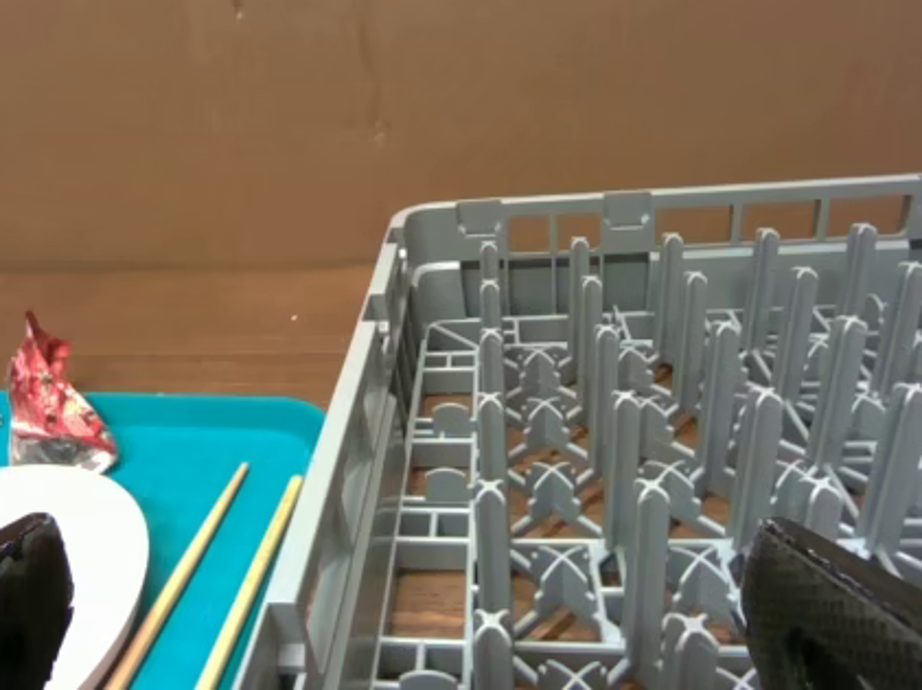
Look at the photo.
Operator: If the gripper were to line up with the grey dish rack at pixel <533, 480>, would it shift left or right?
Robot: right
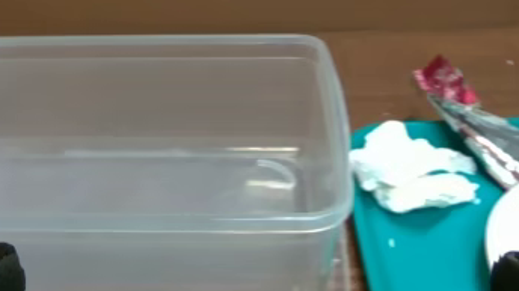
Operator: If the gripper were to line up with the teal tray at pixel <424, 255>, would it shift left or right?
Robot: right
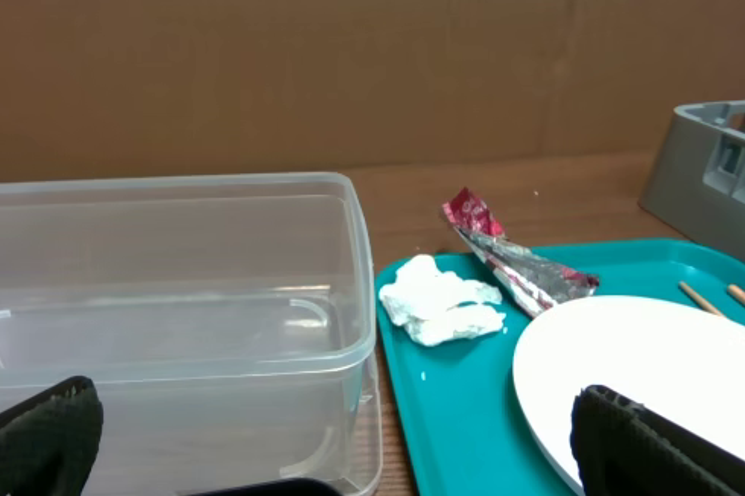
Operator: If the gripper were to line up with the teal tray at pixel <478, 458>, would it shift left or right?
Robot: right
